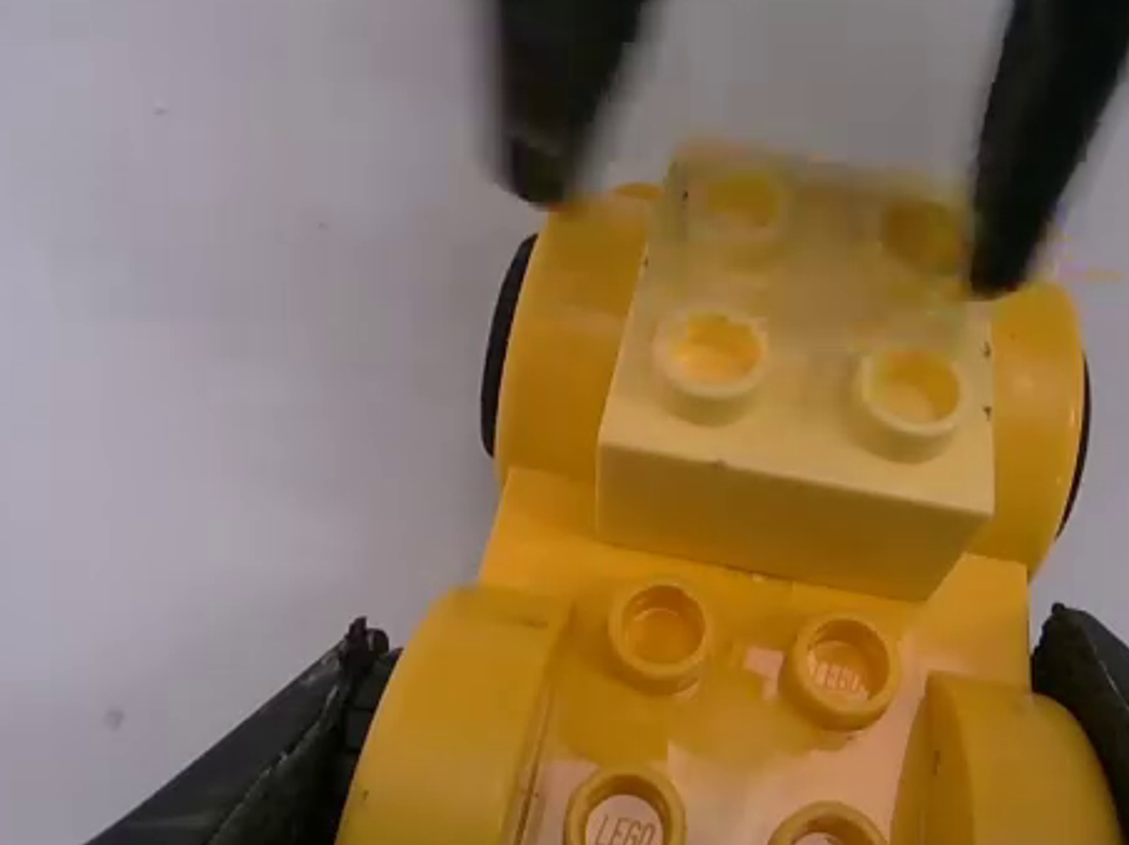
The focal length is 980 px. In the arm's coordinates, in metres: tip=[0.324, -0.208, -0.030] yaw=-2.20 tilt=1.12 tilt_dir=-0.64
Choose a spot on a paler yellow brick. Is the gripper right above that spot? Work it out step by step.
Paler yellow brick: pixel (796, 522)
Spot straight below the gripper: (674, 684)
Offset right in the image ≈ 0.011 m
Offset up in the image ≈ 0.008 m
Image right, in the arm's axes = (cos(yaw), sin(yaw)) = (cos(-2.20), sin(-2.20)) = (-0.589, -0.808)
Image up, in the arm's axes = (-sin(yaw), cos(yaw)) = (0.808, -0.589)
Move = offset right * image right + offset up * image up = 0.011 * (-0.589, -0.808) + 0.008 * (0.808, -0.589) = (0.000, -0.014) m
New position = tip + move = (0.324, -0.208) + (0.000, -0.014) = (0.324, -0.222) m
Distance to move = sqrt(0.000^2 + (-0.014)^2) = 0.014 m
Lined up (within 0.02 m)? 0.014 < 0.02, so yes
